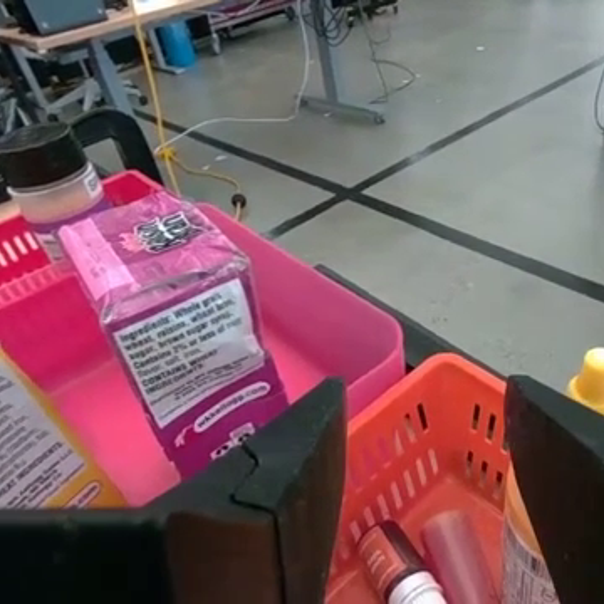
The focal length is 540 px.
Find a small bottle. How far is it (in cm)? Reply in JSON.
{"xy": [39, 156], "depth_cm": 29.2}
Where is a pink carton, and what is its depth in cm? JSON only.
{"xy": [161, 267], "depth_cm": 14.8}
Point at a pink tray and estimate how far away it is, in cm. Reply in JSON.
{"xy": [333, 336], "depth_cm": 24.6}
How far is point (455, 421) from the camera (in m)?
0.21
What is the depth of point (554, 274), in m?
1.68
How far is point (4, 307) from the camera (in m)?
0.27
